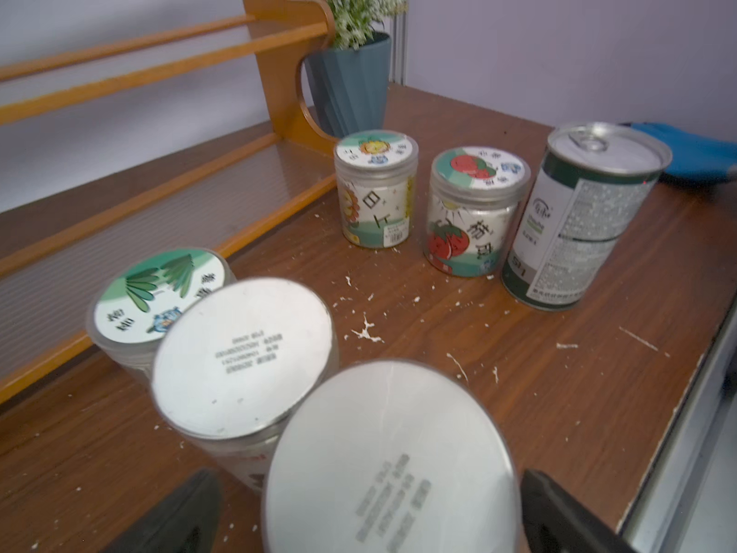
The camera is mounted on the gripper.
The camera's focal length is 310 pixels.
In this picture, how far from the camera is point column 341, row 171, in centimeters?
31.1
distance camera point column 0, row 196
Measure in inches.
17.1
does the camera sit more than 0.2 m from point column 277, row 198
yes
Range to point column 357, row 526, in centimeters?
8.5
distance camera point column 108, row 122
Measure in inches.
19.2
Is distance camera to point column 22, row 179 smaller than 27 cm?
no
